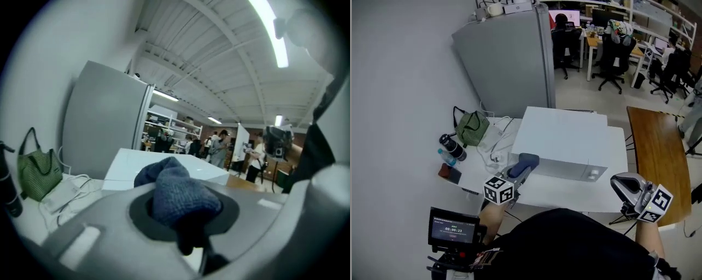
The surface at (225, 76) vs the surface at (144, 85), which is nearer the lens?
the surface at (144, 85)
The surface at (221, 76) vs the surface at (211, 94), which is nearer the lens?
the surface at (221, 76)
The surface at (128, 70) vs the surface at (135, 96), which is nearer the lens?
the surface at (135, 96)
